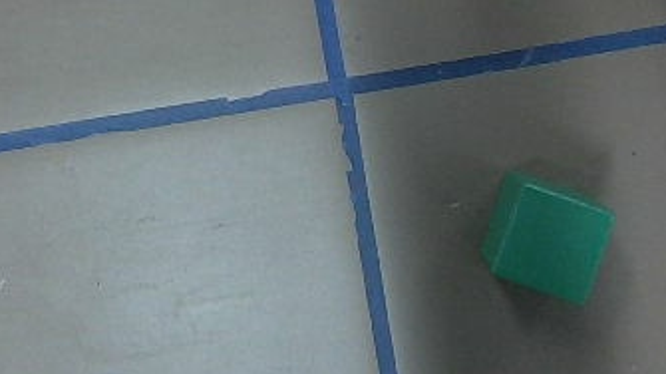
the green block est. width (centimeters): 5.6
